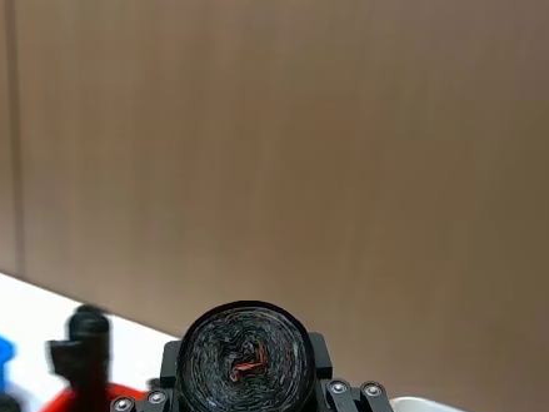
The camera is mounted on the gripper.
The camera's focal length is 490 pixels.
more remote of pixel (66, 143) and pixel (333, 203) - pixel (66, 143)
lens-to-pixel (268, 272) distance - 57.1 centimeters
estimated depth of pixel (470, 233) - 48.7 centimeters
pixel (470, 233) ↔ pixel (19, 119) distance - 55.3 centimeters
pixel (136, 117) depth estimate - 56.5 centimeters
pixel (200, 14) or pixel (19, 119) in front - pixel (200, 14)
